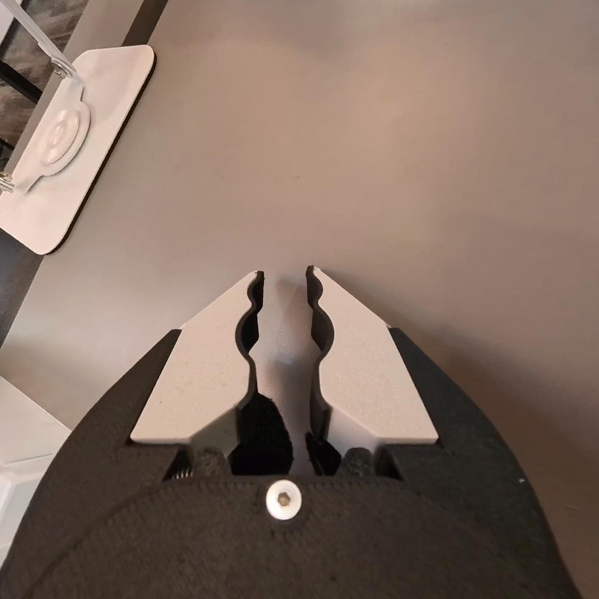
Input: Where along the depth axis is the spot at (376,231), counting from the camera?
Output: 5.8 inches
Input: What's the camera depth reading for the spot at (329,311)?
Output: 4.0 inches
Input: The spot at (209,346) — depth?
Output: 3.4 inches
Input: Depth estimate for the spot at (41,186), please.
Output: 11.2 inches
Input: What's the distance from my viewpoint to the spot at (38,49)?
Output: 100.7 inches
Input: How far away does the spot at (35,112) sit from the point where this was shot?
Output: 13.7 inches
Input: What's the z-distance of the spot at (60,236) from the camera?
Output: 9.8 inches
